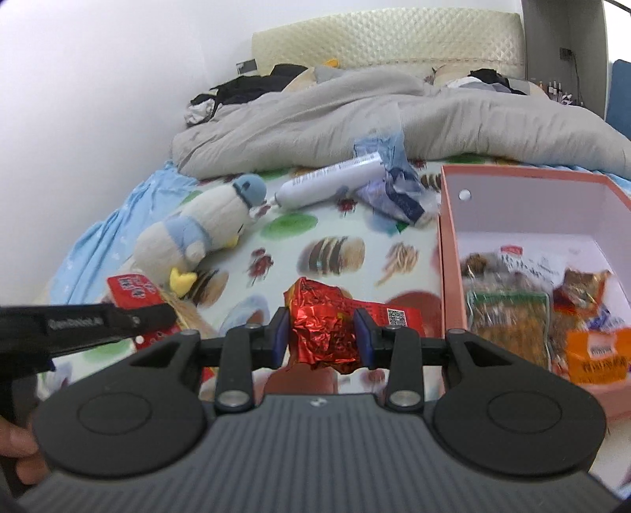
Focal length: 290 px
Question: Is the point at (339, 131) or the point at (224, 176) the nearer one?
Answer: The point at (339, 131) is closest.

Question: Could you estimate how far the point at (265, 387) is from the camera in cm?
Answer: Roughly 28.5 cm.

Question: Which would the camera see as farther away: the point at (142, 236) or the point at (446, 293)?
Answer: The point at (142, 236), by depth.

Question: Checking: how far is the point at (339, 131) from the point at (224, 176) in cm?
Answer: approx 35.9 cm

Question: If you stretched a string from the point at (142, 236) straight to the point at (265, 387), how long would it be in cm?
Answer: I get 29.7 cm.

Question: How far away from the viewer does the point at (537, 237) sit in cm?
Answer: 37.8 cm or so.

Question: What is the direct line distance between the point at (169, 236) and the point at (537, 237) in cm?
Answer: ~58.1 cm

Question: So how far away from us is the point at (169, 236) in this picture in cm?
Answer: Roughly 40.3 cm.

